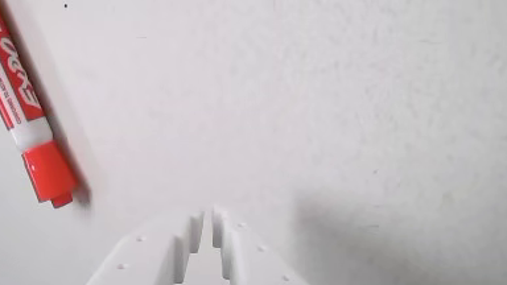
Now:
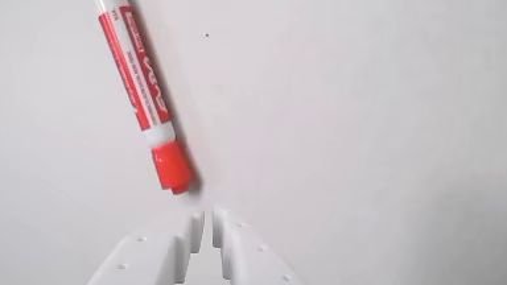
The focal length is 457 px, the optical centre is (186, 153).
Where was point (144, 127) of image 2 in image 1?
[9, 125]
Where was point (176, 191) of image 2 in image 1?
[57, 203]
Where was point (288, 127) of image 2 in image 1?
[166, 120]
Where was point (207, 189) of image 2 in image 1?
[96, 198]
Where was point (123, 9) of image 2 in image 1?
out of view
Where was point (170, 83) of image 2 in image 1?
[40, 69]
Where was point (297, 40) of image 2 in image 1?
[159, 3]
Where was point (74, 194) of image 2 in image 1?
out of view
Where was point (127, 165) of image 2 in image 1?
[18, 170]
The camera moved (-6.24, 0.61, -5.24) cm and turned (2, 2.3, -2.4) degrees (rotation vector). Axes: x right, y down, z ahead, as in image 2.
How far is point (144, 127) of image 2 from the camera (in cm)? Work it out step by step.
Match in image 1: (9, 125)
Lens distortion: small
With the camera's turn undone = (9, 125) rotated by (-2, -2.3, 2.4) degrees = (-11, 133)
Disparity in x = -11 − 144 = -155 px
Pixels from centre = -11 − 186 = -197 px
Depth = (focal length × move right − pixels from centre × move ahead) / disparity = (457 × (-6.24) − (-197) × (-5.24)) / (-155) = (-2851.68 − 1032.28) / (-155) = -3883.96 / (-155) = 25.1 cm
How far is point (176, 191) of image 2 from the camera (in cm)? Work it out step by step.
Match in image 1: (57, 203)
Lens distortion: small
With the camera's turn undone = (57, 203) rotated by (-2, -2.3, 2.4) degrees = (34, 214)
Disparity in x = 34 − 176 = -142 px
Pixels from centre = 34 − 186 = -152 px
Depth = (focal length × move right − pixels from centre × move ahead) / disparity = (457 × (-6.24) − (-152) × (-5.24)) / (-142) = (-2851.68 − 796.48) / (-142) = -3648.16 / (-142) = 25.7 cm
